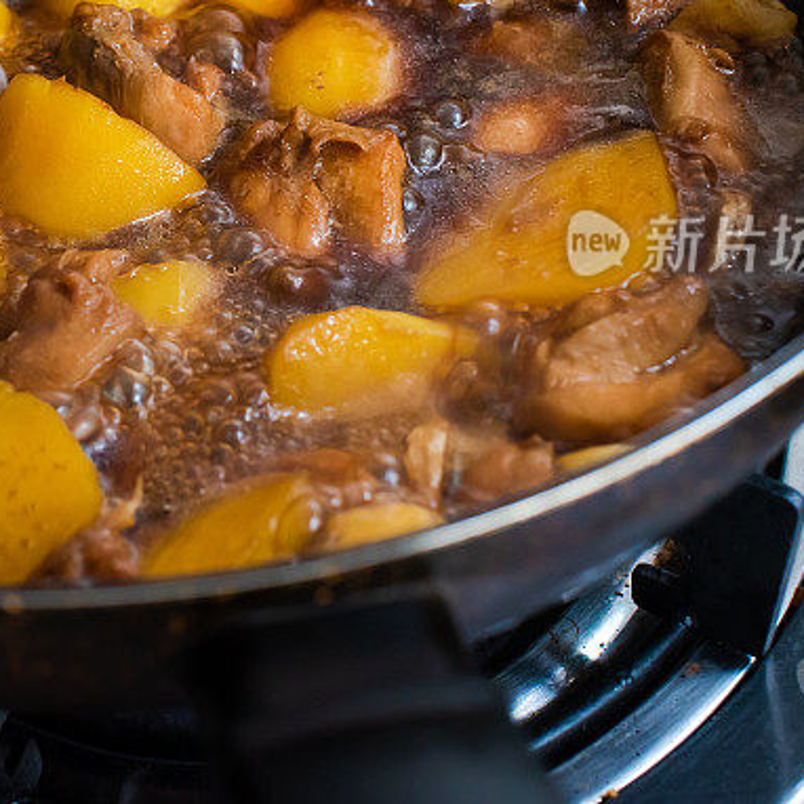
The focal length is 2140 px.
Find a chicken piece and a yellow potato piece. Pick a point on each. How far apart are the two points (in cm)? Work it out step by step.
Chicken piece: at (624, 363), depth ≈ 34.8 cm
Yellow potato piece: at (558, 230), depth ≈ 37.2 cm
Gap in the image plane ≈ 2.3 cm
Depth gap = 37.2 − 34.8 = 2.4 cm
Straight-line distance = √(gap in the image plane² + depth gap²) = √(2.3² + 2.4²) = 3.3 cm
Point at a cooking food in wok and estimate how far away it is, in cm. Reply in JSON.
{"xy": [190, 211], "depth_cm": 39.1}
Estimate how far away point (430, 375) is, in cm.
35.5
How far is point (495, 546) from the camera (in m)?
0.274
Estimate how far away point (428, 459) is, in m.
0.336
